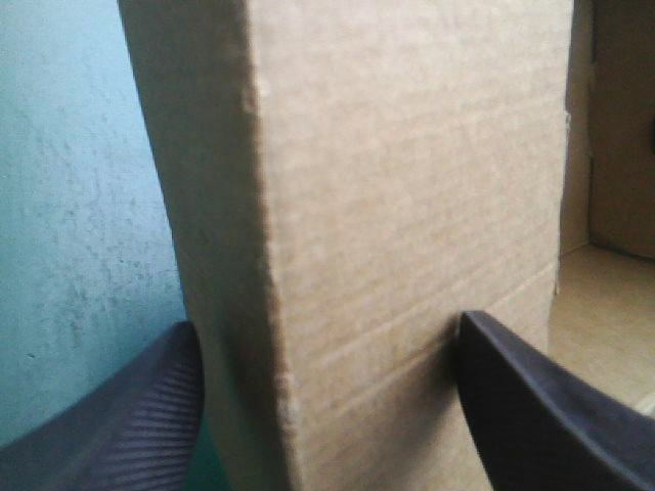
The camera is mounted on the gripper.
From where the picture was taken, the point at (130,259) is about 13.3 inches away.
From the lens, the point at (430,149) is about 3.9 inches away.
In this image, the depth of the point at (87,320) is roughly 12.2 inches.
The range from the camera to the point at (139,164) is 14.5 inches.
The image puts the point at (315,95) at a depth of 3.1 inches.
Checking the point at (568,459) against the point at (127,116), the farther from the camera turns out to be the point at (127,116).
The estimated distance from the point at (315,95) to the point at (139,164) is 12.6 inches.
